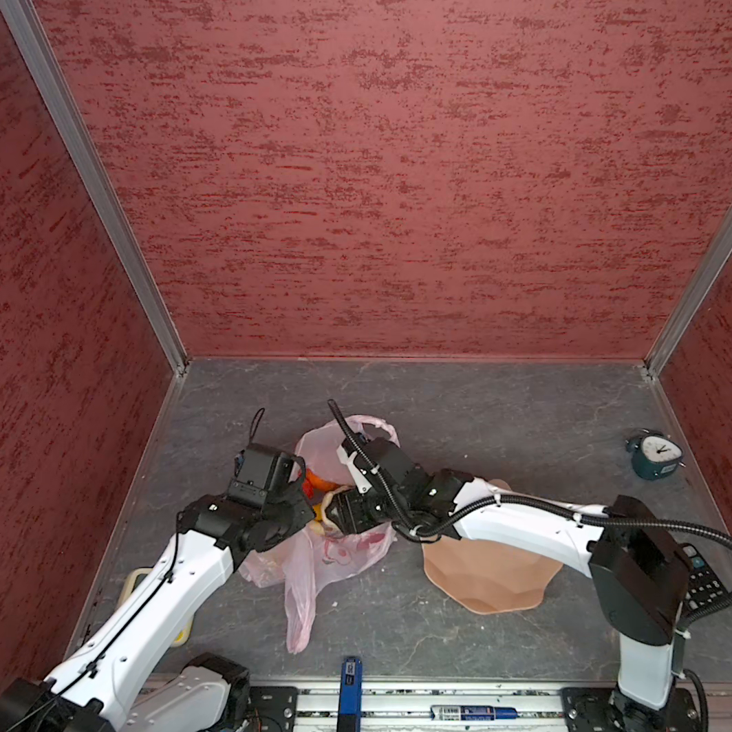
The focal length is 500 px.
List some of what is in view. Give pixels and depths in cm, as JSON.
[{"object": "small teal alarm clock", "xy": [655, 455], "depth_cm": 101.8}]
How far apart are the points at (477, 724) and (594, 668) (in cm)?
21.3
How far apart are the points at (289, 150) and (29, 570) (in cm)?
80.3
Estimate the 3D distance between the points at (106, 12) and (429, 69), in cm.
48.0
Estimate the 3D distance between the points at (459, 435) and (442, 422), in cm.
4.9
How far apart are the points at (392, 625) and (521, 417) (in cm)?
53.7
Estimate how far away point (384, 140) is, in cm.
85.7
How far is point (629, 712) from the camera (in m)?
0.661
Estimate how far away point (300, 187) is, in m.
0.928
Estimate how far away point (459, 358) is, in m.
1.279
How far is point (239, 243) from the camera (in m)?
1.021
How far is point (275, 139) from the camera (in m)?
0.857
